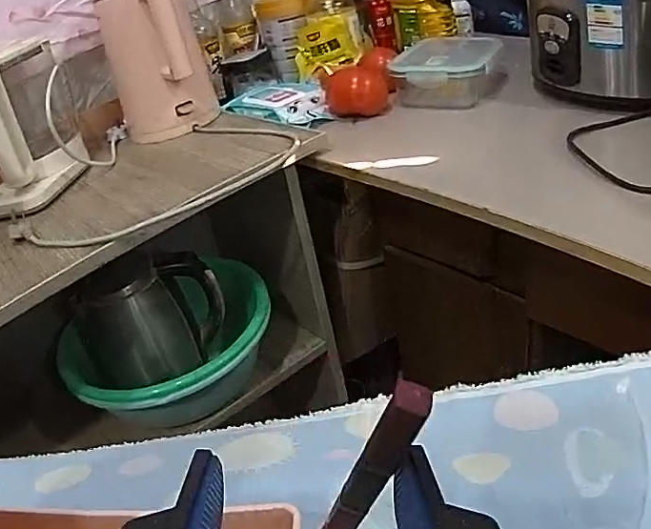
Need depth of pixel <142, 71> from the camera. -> Roughly 80.9 centimeters.
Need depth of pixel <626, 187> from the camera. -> Roughly 56.1 centimeters.
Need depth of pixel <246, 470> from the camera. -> Roughly 38.2 centimeters.
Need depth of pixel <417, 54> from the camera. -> Roughly 86.1 centimeters.
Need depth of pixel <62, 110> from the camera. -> Roughly 77.4 centimeters.
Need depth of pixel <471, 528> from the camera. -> Roughly 8.5 centimeters.
